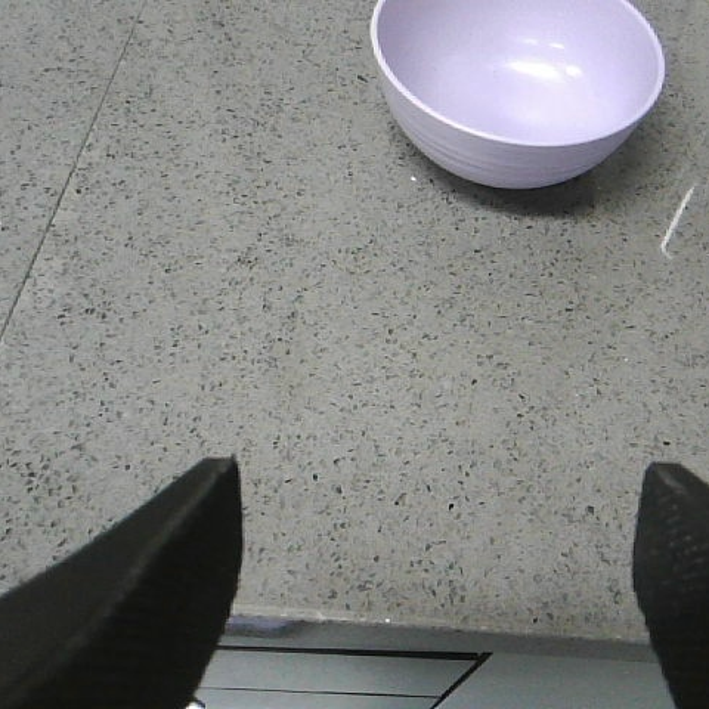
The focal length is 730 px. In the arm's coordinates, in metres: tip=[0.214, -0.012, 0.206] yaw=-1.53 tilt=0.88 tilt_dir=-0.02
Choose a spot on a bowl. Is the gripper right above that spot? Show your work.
Bowl: pixel (516, 95)
Where the gripper would land: (397, 633)
Gap right in the picture ≈ 0.052 m
Gap up in the picture ≈ 0.264 m
Picture right, in the arm's axes = (cos(yaw), sin(yaw)) = (cos(-1.53), sin(-1.53)) = (0.041, -0.999)
Picture up, in the arm's axes = (-sin(yaw), cos(yaw)) = (0.999, 0.041)
Move = gap right · picture right + gap up · picture up = 0.052 · (0.041, -0.999) + 0.264 · (0.999, 0.041) = (0.266, -0.041) m
New position = tip + move = (0.214, -0.012) + (0.266, -0.041) = (0.480, -0.053) m
Distance to move = √(0.266² + (-0.041)²) = 0.269 m
Lined up (within 0.02 m)? 0.269 ≥ 0.02, so no
